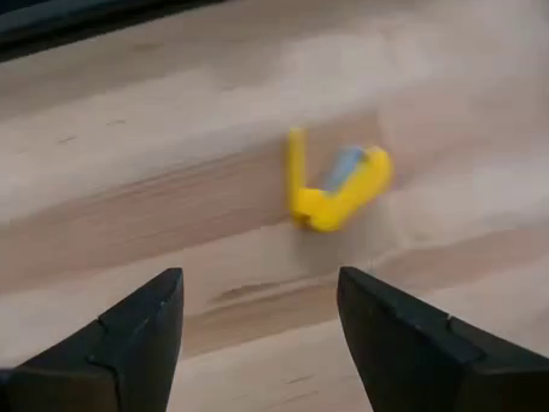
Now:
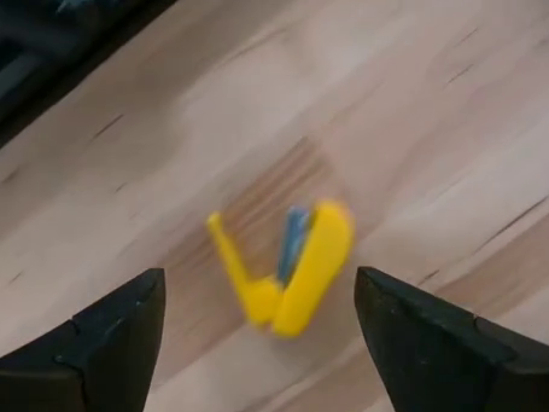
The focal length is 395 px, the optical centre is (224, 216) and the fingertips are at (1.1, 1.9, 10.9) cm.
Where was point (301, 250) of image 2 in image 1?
[350, 174]
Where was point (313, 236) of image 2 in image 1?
[361, 168]
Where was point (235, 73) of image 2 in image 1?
[342, 44]
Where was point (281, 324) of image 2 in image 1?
[318, 221]
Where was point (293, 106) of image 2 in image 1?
[375, 84]
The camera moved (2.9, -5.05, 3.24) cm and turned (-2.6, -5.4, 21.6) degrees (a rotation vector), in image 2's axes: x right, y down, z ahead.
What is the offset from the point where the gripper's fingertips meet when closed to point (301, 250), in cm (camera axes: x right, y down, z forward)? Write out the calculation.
Match in image 1: (350, 174)
Lens distortion: small
Without the rotation = (350, 174) rotated by (2.6, 5.4, -21.6) degrees = (364, 102)
Parallax in y = 102 − 250 = -148 px
Pixels from centre = 102 − 216 = -114 px
Depth = (focal length × move down − pixels from centre × move ahead) ÷ parallax = (395 × (-5.05) − (-114) × 3.24) ÷ (-148) = (-1994.75 − (-369.36)) ÷ (-148) = -1625.39 ÷ (-148) = 11.0 cm
Right of the camera = (x − centre x) × depth ÷ focal length = (301 − 224) × 11.0 ÷ 395 = 2.1 cm
Down from the camera = (y − centre y) × depth ÷ focal length = (250 − 216) × 11.0 ÷ 395 = 0.9 cm
Offset = (right, down, depth) − fingertips = (2.1, 0.9, 11.0) − (1.1, 1.9, 10.9) = (1.0, -1.0, 0.1) cm
Would closing now pinch that exact spot? yes
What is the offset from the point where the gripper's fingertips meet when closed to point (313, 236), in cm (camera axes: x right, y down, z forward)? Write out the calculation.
Match in image 1: (361, 168)
Lens distortion: small
Without the rotation = (361, 168) rotated by (2.6, 5.4, -21.6) degrees = (372, 92)
Parallax in y = 92 − 236 = -144 px
Pixels from centre = 92 − 216 = -124 px
Depth = (focal length × move down − pixels from centre × move ahead) ÷ parallax = (395 × (-5.05) − (-124) × 3.24) ÷ (-144) = (-1994.75 − (-401.76)) ÷ (-144) = -1592.99 ÷ (-144) = 11.1 cm
Right of the camera = (x − centre x) × depth ÷ focal length = (313 − 224) × 11.1 ÷ 395 = 2.5 cm
Down from the camera = (y − centre y) × depth ÷ focal length = (236 − 216) × 11.1 ÷ 395 = 0.6 cm
Offset = (right, down, depth) − fingertips = (2.5, 0.6, 11.1) − (1.1, 1.9, 10.9) = (1.4, -1.3, 0.2) cm
Would closing now pinch that exact spot? maybe
